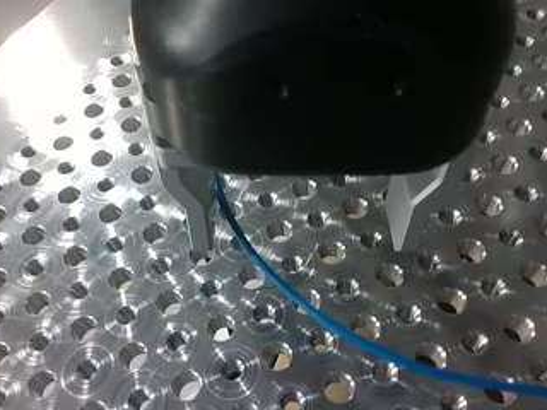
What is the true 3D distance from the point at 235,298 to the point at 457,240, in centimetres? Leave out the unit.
7.7
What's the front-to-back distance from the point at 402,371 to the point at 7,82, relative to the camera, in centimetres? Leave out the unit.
8.8
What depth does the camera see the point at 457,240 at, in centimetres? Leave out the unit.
17.5
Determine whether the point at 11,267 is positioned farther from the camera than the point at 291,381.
Yep
